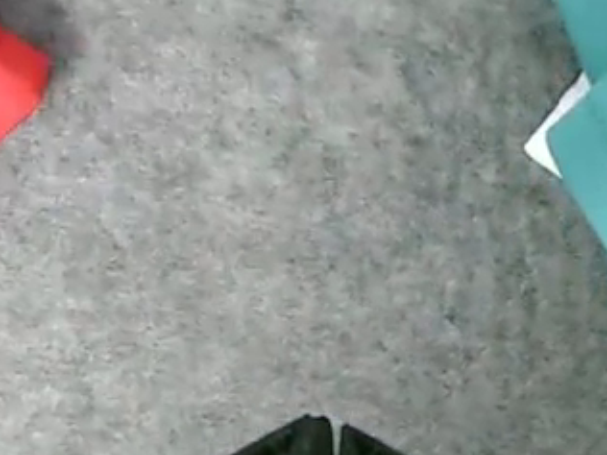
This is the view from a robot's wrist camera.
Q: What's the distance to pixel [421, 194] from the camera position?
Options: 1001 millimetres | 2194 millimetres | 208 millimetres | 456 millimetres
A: 208 millimetres
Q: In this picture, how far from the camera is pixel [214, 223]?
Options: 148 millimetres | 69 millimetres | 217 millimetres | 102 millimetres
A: 217 millimetres
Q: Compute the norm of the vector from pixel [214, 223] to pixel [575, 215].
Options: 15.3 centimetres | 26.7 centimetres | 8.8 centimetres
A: 8.8 centimetres
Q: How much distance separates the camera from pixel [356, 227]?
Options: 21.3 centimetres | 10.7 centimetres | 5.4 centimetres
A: 21.3 centimetres
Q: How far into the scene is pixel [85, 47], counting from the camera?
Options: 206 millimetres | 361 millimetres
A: 206 millimetres
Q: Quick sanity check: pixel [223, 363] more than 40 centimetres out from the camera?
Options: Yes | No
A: No
